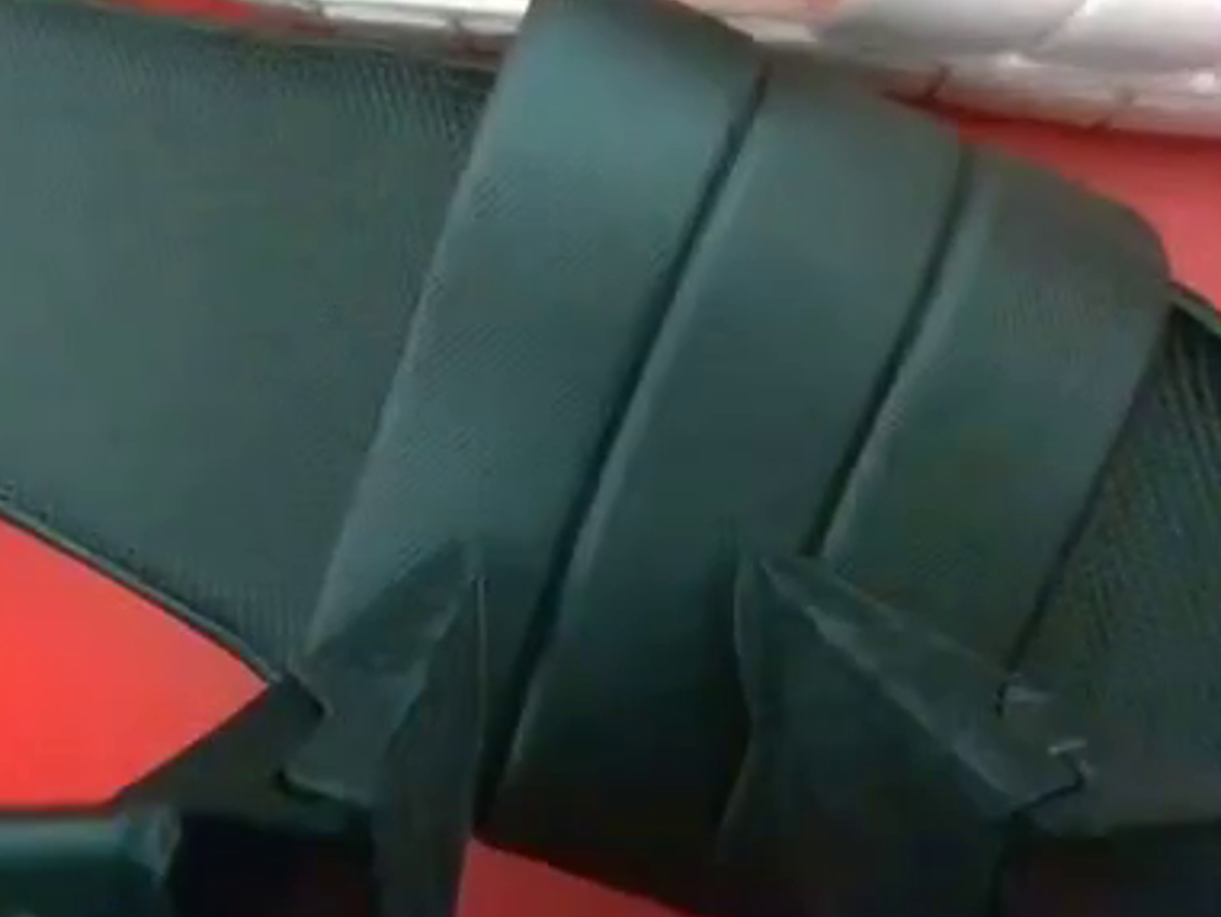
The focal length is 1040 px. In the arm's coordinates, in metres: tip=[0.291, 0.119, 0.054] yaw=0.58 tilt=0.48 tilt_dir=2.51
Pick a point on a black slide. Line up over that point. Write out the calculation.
Black slide: at (431, 421)
Going straight down, the gripper lands at: (600, 578)
Gap right in the picture ~ -0.017 m
Gap up in the picture ~ 0.016 m
Picture right, in the arm's axes = (cos(yaw), sin(yaw)) = (cos(0.58), sin(0.58)) = (0.836, 0.548)
Picture up, in the arm's axes = (-sin(yaw), cos(yaw)) = (-0.548, 0.836)
Move = gap right * picture right + gap up * picture up = -0.017 * (0.836, 0.548) + 0.016 * (-0.548, 0.836) = (-0.023, 0.004) m
New position = tip + move = (0.291, 0.119) + (-0.023, 0.004) = (0.268, 0.123) m
Distance to move = sqrt((-0.023)**2 + 0.004**2) = 0.023 m
Lined up before moving (within 0.02 m)? 0.023 >= 0.02, so no
